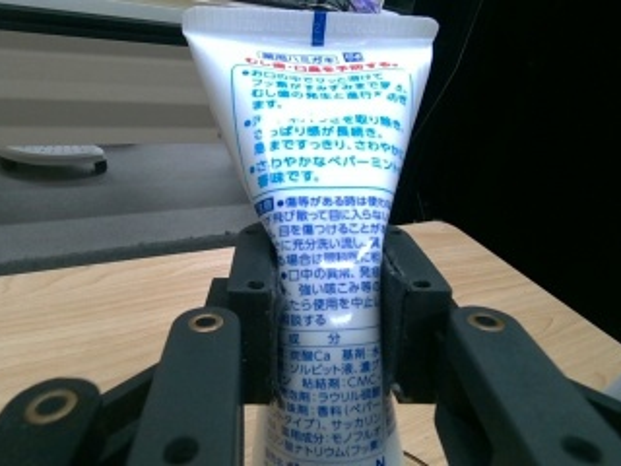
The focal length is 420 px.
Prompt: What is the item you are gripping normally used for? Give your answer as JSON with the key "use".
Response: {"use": "cleaning teeth"}

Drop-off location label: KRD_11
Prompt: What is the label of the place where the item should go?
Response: KRD_11

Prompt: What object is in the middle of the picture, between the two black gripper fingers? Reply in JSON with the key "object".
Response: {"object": "tube of toothpaste"}

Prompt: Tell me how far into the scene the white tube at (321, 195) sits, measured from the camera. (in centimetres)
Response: Roughly 8.5 centimeters.

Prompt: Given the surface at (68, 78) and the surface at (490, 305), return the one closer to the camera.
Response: The surface at (490, 305).

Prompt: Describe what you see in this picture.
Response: A black two-fingered gripper is squeezing a white tube printed with blue Japanese text, above a pale wooden table.

